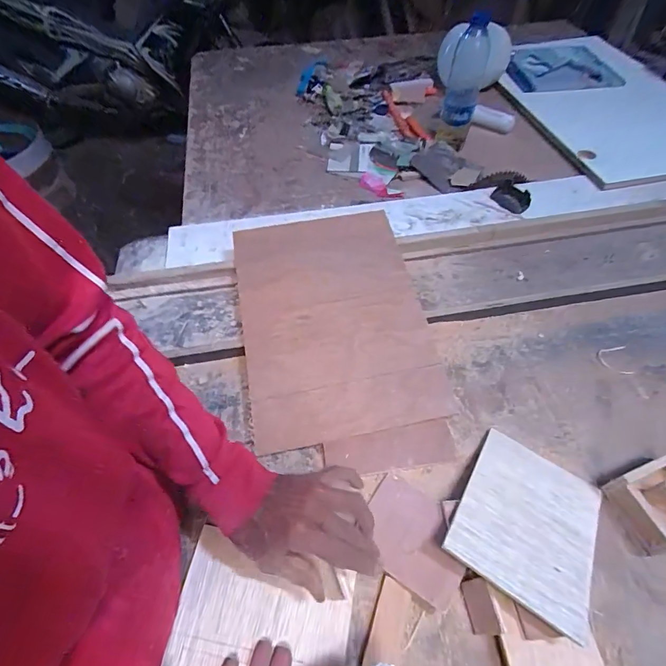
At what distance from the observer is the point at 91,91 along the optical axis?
6.015ft

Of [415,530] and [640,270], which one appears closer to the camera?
[415,530]

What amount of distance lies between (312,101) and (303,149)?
0.18 metres

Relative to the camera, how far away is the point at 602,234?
65.1 cm

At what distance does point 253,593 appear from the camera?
39.5 centimetres

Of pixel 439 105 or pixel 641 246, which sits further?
pixel 439 105

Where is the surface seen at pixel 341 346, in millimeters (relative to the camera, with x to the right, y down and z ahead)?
(11, 19, 538)

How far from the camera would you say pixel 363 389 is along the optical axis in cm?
50.4

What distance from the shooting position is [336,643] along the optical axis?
1.203 ft

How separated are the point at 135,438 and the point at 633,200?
0.85m

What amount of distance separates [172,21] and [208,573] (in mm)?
2204

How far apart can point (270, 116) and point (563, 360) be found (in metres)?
0.84

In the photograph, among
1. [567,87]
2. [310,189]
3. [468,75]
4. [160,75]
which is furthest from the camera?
[160,75]

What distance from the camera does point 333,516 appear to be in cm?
35.1

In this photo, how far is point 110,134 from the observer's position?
1874 millimetres

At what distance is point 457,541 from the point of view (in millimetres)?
375

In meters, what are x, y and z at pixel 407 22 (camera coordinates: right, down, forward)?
(0.212, -0.886, 1.124)

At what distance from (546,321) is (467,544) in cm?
35.3

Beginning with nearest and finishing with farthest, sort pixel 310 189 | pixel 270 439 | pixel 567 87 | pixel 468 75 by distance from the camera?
pixel 270 439, pixel 310 189, pixel 468 75, pixel 567 87

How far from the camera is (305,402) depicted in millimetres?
493

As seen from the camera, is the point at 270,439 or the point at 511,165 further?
the point at 511,165

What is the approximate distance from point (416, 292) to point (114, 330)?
0.41 metres

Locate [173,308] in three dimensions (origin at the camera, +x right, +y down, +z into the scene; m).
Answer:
(-0.244, -0.037, 0.601)
